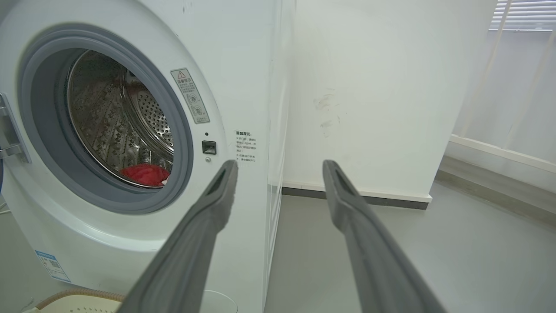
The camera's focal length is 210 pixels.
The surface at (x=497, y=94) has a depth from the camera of 115.0 centimetres.
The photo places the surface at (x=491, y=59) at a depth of 112.6 centimetres.
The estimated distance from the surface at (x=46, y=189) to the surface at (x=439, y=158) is 127.8 centimetres.
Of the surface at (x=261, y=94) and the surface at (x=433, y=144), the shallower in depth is the surface at (x=261, y=94).
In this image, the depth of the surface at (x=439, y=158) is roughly 89.8 centimetres.
